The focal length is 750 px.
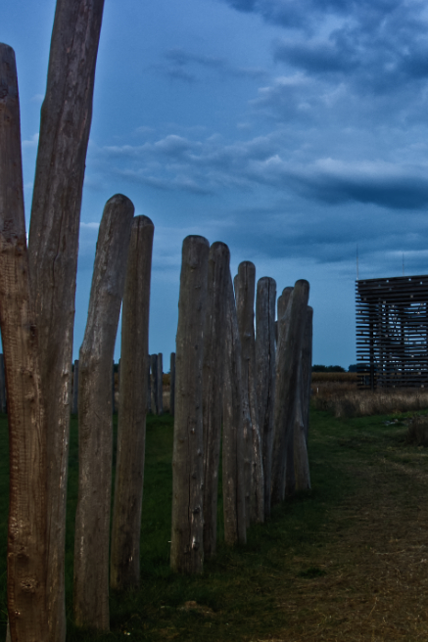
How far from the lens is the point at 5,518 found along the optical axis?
8.68 metres

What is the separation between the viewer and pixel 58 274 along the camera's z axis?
13.7 ft

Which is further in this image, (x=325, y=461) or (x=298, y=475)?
(x=325, y=461)

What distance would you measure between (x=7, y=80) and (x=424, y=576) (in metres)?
4.88

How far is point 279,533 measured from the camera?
777 centimetres

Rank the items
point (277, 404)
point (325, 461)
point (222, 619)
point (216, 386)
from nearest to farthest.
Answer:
point (222, 619), point (216, 386), point (277, 404), point (325, 461)

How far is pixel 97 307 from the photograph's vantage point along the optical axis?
490cm

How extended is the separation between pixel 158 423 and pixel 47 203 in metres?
14.4

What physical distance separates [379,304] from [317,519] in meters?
28.0

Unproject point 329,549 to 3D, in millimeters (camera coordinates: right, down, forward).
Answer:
(1091, 2140, 7232)

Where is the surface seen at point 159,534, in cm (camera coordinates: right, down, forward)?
(-53, 208, 755)

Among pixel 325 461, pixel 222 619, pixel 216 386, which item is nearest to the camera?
pixel 222 619

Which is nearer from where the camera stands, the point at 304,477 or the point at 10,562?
the point at 10,562

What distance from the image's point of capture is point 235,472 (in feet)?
23.5

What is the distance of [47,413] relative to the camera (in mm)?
4163

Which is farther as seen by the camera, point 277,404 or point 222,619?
point 277,404

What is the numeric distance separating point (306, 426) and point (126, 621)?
18.5 ft

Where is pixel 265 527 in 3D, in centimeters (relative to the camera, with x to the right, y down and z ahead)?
(54, 214, 801)

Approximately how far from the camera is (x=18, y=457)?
4.06 m

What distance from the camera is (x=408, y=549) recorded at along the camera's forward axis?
7073 millimetres

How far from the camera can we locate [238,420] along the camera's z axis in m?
7.11

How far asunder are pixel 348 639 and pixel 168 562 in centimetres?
219

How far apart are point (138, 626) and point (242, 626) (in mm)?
678
